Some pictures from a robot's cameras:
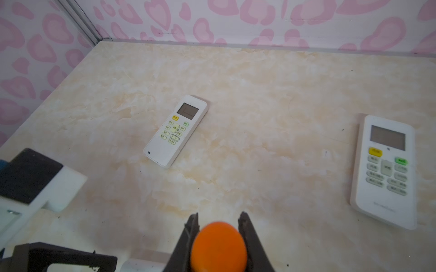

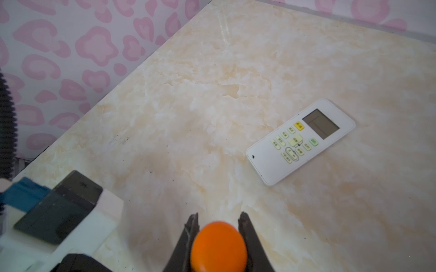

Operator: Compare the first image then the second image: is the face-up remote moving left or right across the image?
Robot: right
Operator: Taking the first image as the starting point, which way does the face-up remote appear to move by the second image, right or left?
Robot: right
